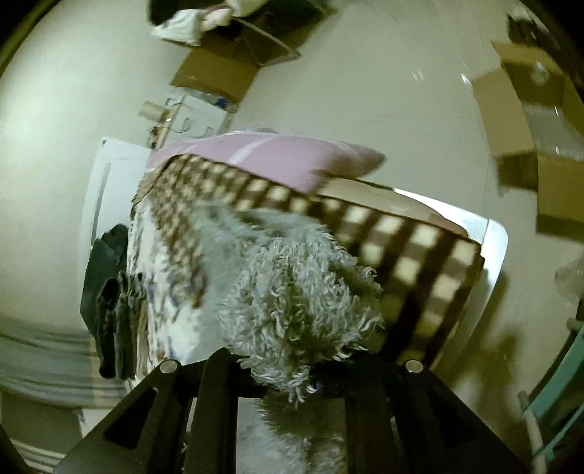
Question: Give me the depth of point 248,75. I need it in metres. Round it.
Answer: 1.25 metres

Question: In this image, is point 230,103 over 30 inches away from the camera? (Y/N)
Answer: Y

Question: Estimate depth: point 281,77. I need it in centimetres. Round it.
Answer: 105 centimetres

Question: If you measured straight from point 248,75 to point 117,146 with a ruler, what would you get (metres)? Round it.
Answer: 1.11 metres

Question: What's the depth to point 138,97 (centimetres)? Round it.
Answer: 112 centimetres

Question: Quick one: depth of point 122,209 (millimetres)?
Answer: 1313 millimetres

